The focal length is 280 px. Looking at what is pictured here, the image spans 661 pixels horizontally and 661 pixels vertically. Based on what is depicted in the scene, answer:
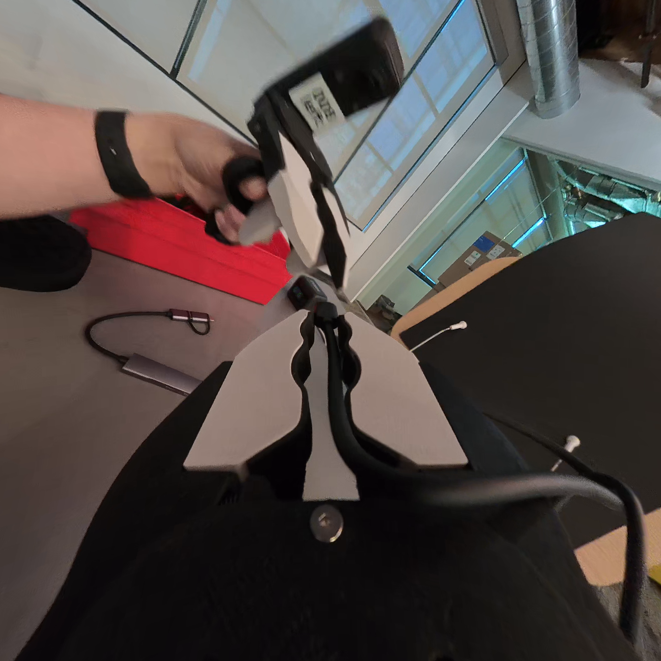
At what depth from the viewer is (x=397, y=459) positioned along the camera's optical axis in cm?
6.5

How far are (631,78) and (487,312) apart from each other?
352.9 centimetres

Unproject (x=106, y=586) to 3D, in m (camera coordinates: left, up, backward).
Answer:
(0.037, -0.042, -0.046)

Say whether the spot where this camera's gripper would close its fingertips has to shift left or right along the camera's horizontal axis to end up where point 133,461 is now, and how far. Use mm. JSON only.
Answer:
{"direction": "left", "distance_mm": 44}

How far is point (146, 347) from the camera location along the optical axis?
29.7 cm

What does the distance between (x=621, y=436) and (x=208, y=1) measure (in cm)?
298.5

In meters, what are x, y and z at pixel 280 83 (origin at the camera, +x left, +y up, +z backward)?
(0.038, 0.187, -0.210)

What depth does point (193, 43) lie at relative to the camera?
1935mm

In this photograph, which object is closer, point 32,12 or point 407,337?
point 407,337

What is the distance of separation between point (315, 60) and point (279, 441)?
25.2 cm

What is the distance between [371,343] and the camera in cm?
10.5

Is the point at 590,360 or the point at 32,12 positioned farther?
the point at 32,12

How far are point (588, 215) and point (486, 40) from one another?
2.395 m

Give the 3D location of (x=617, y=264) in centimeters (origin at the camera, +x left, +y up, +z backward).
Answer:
(-38.5, 8.8, -37.2)

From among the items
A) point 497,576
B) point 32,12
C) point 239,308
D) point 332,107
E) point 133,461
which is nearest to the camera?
point 497,576

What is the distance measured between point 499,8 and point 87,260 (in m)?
3.839

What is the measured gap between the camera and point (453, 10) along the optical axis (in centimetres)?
236.2

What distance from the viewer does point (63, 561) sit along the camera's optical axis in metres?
0.160

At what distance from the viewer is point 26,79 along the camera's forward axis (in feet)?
5.635

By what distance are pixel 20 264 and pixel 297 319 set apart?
30.6 cm

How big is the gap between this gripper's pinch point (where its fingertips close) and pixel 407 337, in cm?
30.2

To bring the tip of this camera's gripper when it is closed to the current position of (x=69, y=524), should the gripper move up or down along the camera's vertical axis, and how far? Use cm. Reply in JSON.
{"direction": "down", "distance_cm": 12.6}

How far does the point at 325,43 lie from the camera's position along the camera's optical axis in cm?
220.7

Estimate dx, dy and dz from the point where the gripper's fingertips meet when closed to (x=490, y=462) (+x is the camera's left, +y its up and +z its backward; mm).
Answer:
(-39, -37, 81)

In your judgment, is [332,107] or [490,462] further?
[332,107]

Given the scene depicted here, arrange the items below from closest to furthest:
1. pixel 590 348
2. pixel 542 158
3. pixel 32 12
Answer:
pixel 590 348, pixel 32 12, pixel 542 158

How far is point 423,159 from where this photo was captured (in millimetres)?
3104
